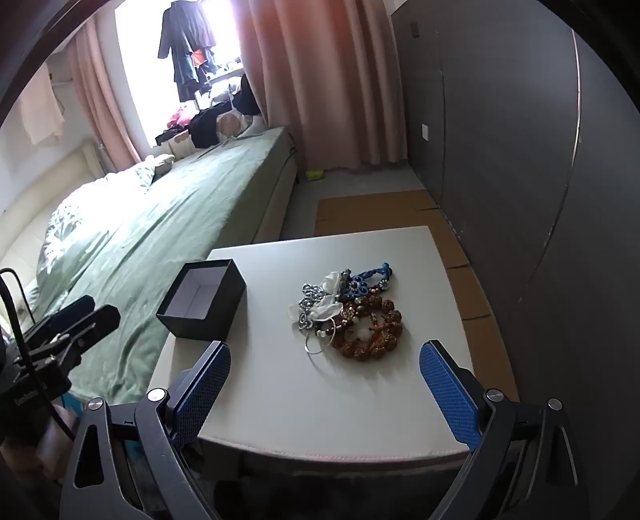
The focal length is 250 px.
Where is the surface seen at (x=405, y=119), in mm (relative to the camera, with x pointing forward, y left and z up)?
(1333, -541, 1038)

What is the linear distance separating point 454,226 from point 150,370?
1172mm

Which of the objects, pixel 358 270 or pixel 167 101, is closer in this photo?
pixel 358 270

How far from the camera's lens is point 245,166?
0.888 metres

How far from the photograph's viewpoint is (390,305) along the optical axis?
0.291m

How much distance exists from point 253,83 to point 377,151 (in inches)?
36.90

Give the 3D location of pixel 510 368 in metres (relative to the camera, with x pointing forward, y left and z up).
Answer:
(0.548, -0.562, -0.280)

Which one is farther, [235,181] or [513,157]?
[235,181]

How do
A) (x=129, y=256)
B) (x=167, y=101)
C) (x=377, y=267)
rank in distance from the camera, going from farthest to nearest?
1. (x=167, y=101)
2. (x=129, y=256)
3. (x=377, y=267)

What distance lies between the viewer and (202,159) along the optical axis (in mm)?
1252

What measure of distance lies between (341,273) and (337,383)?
146 millimetres

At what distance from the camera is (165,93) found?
1.391 m

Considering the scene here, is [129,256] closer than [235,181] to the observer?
Yes

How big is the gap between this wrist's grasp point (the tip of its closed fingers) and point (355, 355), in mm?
143

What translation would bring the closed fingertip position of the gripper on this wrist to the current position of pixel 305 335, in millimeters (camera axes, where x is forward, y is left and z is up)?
(175, 25, -39)

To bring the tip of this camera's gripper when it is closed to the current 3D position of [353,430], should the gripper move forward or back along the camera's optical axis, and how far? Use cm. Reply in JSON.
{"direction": "forward", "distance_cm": 7.9}

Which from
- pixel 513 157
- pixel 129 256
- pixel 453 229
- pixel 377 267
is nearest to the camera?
pixel 377 267

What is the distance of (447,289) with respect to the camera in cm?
30.1

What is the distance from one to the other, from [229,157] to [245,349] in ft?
3.583

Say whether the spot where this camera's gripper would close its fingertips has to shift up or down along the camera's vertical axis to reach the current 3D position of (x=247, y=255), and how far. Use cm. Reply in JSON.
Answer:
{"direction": "up", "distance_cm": 7.4}

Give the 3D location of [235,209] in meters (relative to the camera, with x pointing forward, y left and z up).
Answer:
(0.661, 0.252, 0.190)

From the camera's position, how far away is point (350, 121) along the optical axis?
131.5cm

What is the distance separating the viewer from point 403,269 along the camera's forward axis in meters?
0.346

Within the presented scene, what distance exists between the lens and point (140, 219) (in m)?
0.800

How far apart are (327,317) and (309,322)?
3.3 centimetres

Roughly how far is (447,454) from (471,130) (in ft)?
2.970

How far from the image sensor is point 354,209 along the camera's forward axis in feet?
4.197
